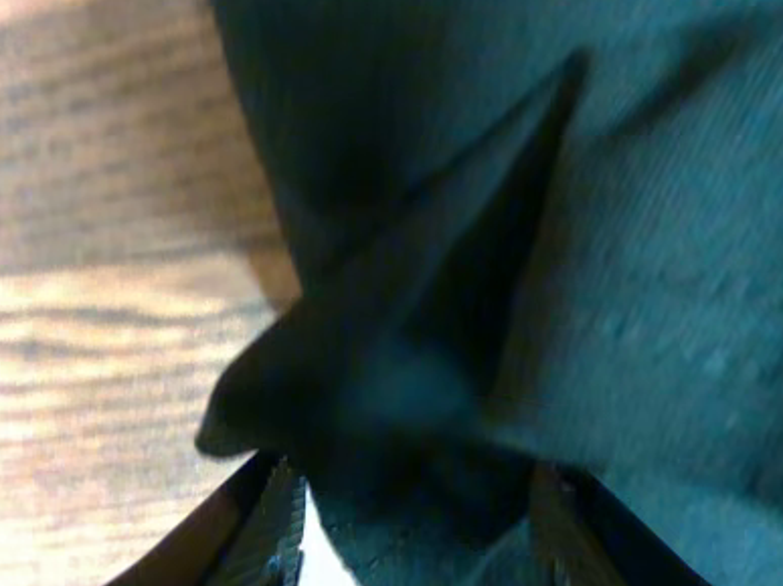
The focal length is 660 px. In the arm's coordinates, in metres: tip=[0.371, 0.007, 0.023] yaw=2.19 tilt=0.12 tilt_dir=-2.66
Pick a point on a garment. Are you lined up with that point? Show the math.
Garment: pixel (648, 243)
Where the gripper would land: (416, 386)
Gap right in the picture ≈ 0.038 m
Gap up in the picture ≈ 0.028 m
Picture right, in the arm's axes = (cos(yaw), sin(yaw)) = (cos(2.19), sin(2.19)) = (-0.580, 0.814)
Picture up, in the arm's axes = (-sin(yaw), cos(yaw)) = (-0.814, -0.580)
Move = gap right × picture right + gap up × picture up = 0.038 × (-0.580, 0.814) + 0.028 × (-0.814, -0.580) = (-0.045, 0.015) m
Target = tip + move = (0.371, 0.007) + (-0.045, 0.015) = (0.326, 0.022) m
Length of the move = √((-0.045)² + 0.015²) = 0.047 m
Lined up (within 0.02 m)? 0.047 ≥ 0.02, so no
